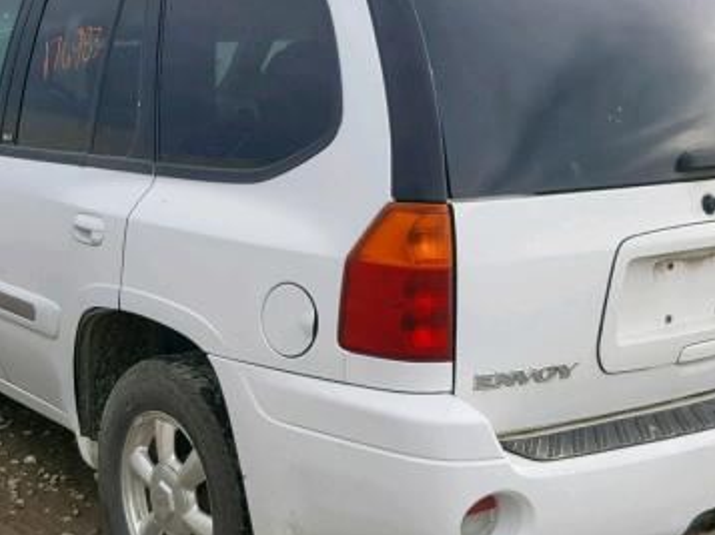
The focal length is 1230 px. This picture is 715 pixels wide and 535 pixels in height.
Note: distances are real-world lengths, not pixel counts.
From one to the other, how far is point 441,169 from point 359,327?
0.38 metres

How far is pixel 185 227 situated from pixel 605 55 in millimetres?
1090

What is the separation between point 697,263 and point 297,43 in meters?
1.09

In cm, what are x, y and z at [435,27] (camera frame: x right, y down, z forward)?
(17, -53, 276)

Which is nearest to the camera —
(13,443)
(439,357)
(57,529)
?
(439,357)

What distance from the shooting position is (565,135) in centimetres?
280

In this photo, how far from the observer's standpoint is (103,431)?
136 inches

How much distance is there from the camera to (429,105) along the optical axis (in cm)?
264

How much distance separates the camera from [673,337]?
2.91 m

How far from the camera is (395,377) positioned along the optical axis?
260cm

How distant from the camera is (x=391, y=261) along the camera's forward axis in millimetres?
2580

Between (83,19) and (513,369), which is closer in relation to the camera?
(513,369)

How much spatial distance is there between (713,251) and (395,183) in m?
0.87

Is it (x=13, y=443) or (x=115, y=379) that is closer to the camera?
(x=115, y=379)

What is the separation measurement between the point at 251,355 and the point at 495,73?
844 mm

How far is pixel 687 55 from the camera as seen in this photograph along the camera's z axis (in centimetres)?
310

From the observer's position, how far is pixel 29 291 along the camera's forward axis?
370cm

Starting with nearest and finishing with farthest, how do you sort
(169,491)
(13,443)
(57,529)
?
(169,491) < (57,529) < (13,443)

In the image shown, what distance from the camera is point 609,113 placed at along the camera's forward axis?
2887mm

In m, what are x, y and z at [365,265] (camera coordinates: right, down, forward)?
(0.02, 0.00, 2.61)

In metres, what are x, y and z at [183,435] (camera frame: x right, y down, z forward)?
(-0.47, 0.45, 3.26)

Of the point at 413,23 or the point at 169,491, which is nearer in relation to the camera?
the point at 413,23

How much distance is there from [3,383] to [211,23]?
1623 mm
